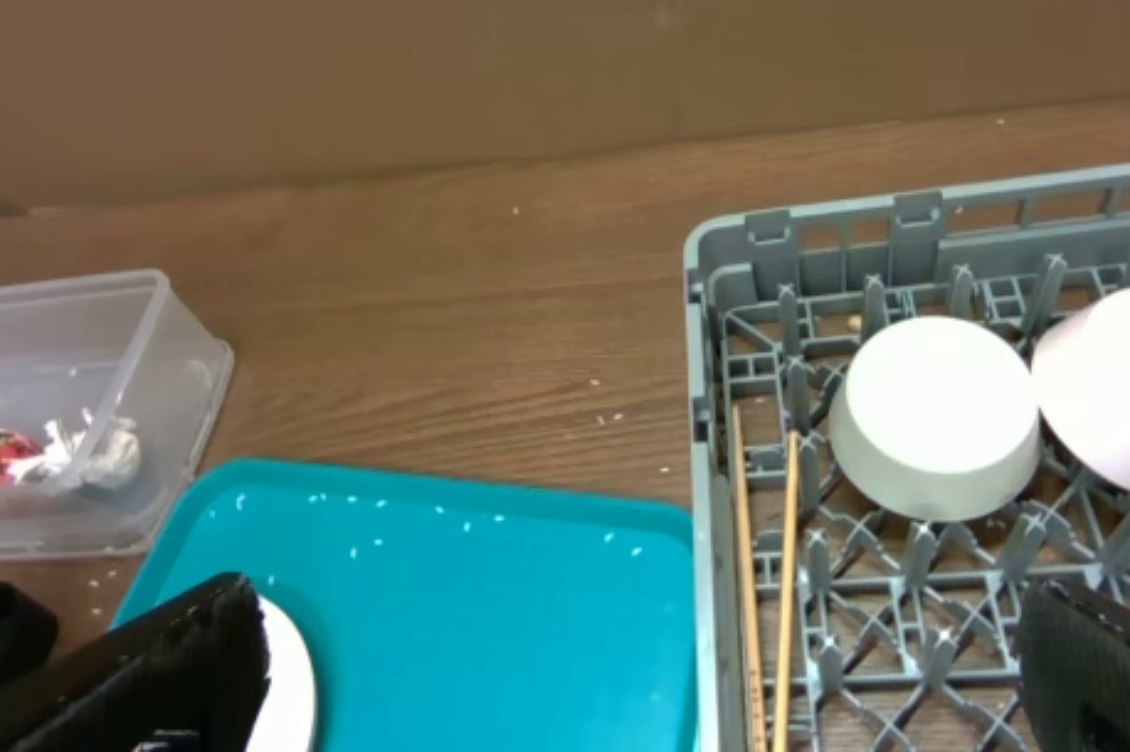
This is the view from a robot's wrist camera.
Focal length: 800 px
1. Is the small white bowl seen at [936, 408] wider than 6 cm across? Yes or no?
Yes
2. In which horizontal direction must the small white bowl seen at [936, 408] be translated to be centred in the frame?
left
